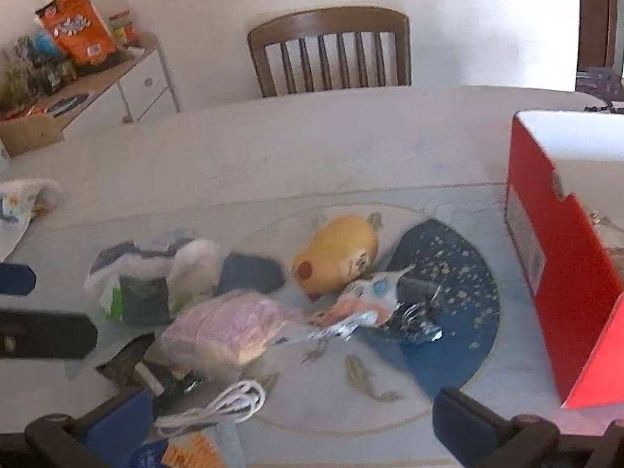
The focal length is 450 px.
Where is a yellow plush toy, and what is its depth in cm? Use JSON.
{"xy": [342, 251], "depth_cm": 32.8}
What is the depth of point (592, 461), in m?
0.064
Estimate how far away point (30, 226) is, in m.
0.543
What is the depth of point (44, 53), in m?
1.039
